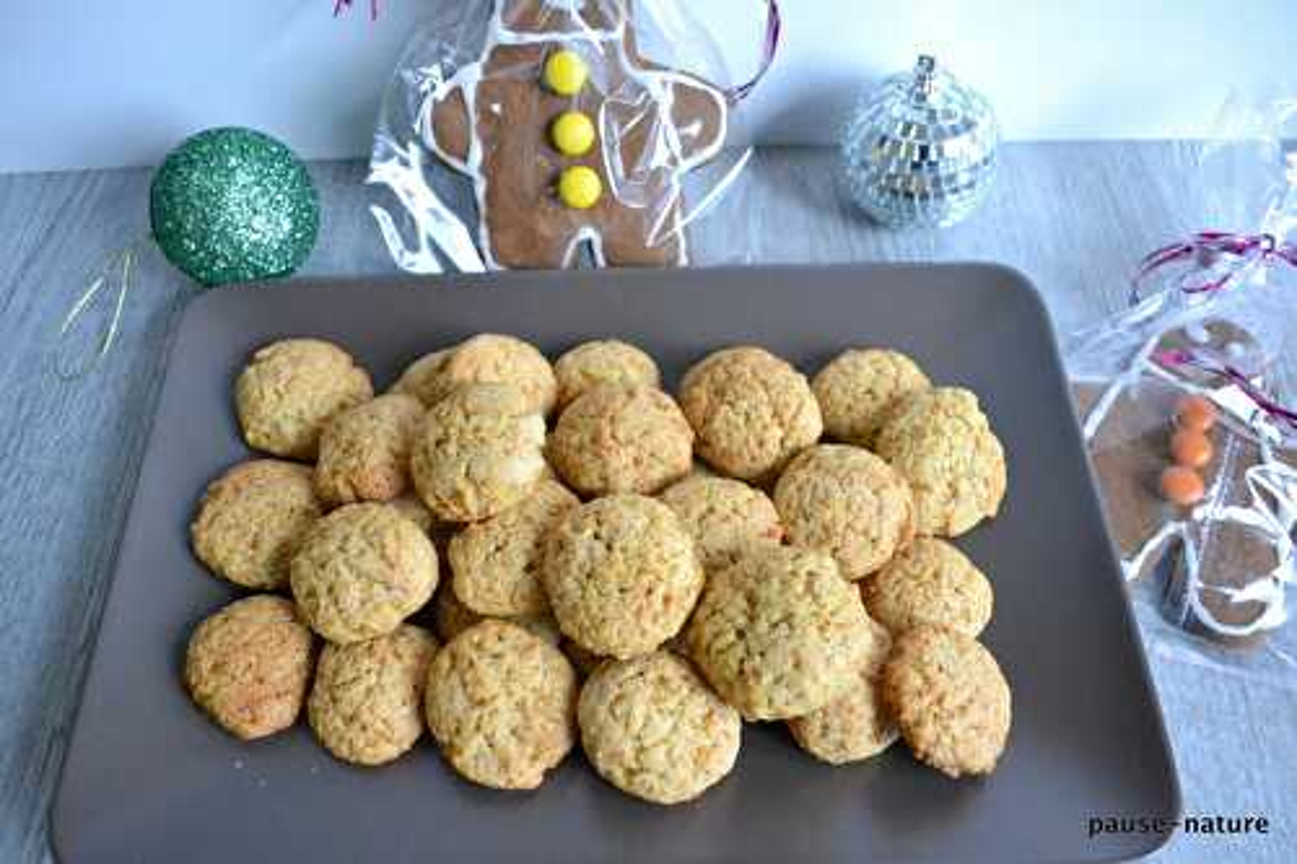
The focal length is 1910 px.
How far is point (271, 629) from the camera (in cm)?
54.8
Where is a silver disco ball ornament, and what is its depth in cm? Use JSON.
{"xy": [922, 149], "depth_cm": 66.2}
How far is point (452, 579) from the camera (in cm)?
55.2
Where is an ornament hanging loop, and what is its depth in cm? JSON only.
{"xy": [86, 304], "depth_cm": 68.7}
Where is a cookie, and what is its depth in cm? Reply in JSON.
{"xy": [779, 631], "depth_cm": 51.8}
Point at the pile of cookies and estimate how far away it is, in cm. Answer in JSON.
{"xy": [605, 561], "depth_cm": 52.9}
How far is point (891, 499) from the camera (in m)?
0.556
